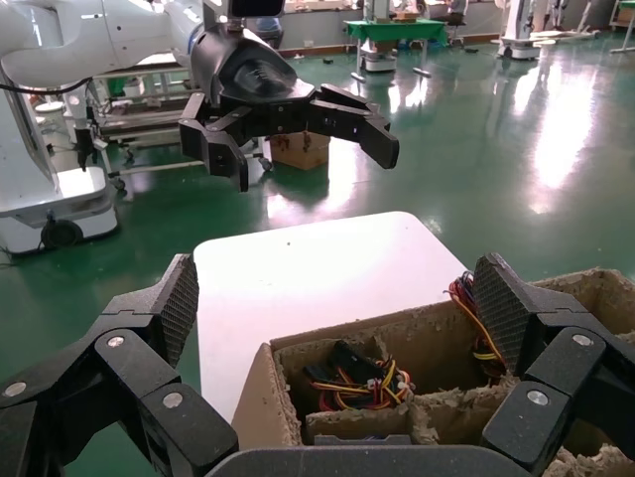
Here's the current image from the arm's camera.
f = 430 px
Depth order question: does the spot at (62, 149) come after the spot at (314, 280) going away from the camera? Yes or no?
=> Yes
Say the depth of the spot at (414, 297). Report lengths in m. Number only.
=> 0.9
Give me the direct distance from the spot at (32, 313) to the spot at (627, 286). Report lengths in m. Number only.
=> 2.3
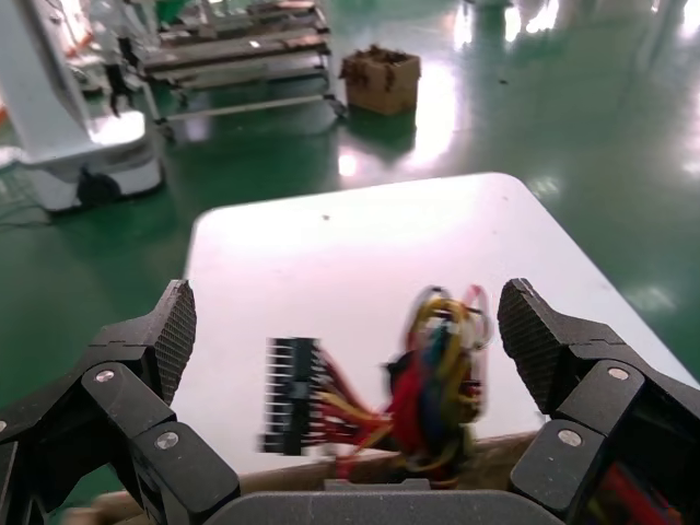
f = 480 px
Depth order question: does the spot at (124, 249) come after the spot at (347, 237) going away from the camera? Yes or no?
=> Yes
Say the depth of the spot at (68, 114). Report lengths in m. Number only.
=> 2.0
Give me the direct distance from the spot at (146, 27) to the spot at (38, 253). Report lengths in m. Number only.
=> 1.9
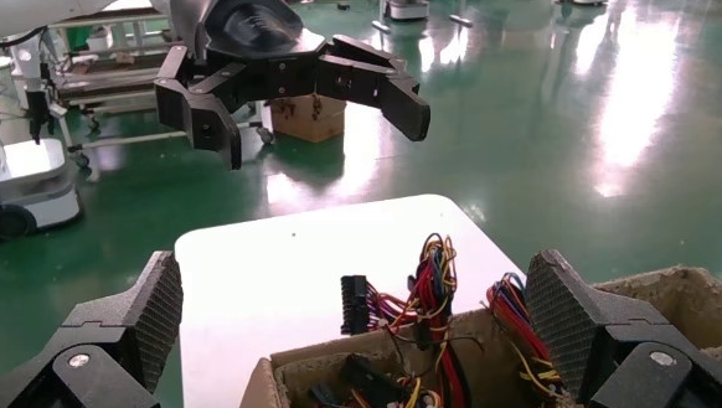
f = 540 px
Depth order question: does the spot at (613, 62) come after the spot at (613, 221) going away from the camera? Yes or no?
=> Yes
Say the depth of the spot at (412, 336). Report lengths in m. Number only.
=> 0.4
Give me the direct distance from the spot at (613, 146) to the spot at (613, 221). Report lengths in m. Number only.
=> 0.8
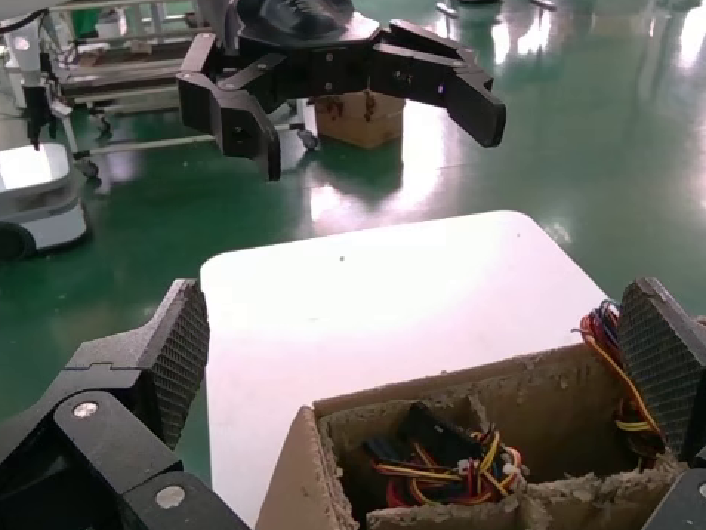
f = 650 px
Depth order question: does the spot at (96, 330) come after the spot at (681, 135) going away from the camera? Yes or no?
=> No
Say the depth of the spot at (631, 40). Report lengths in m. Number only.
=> 4.5
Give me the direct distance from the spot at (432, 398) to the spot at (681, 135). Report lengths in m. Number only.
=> 3.2
